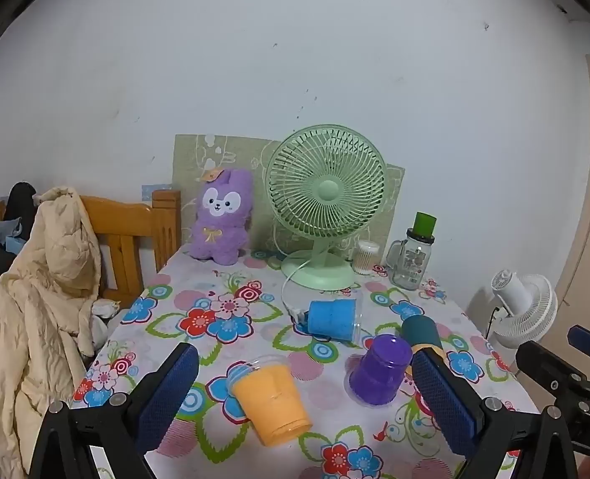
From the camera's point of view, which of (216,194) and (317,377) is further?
(216,194)

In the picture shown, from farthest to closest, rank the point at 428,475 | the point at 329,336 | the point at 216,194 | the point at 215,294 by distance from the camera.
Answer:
the point at 216,194 > the point at 215,294 > the point at 329,336 > the point at 428,475

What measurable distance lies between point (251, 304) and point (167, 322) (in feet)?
0.51

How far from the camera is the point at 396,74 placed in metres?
0.54

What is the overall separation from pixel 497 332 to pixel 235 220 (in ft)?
2.94

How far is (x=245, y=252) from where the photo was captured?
0.66m

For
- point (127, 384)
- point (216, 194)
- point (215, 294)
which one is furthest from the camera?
point (216, 194)

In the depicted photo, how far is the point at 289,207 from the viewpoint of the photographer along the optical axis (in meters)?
0.45

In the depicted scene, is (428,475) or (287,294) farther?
(287,294)

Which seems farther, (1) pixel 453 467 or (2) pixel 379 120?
(2) pixel 379 120

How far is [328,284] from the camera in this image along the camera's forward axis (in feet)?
1.78

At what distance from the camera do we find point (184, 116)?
0.55 metres

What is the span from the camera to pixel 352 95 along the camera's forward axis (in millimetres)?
560

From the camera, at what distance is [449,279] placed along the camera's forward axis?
75.7 centimetres

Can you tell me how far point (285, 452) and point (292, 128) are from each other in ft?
2.05

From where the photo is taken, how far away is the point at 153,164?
1.921 feet

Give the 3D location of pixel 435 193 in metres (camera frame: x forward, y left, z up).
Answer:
(0.656, -0.400, 0.144)

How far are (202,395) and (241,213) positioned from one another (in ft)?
1.31

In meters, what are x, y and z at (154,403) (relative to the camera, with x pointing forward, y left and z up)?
(0.065, 0.049, -0.054)

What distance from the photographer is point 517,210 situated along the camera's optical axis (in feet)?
2.23

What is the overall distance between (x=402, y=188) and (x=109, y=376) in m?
0.75

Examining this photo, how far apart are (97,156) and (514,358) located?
1990mm

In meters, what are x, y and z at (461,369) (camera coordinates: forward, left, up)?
(0.331, -0.288, -0.214)
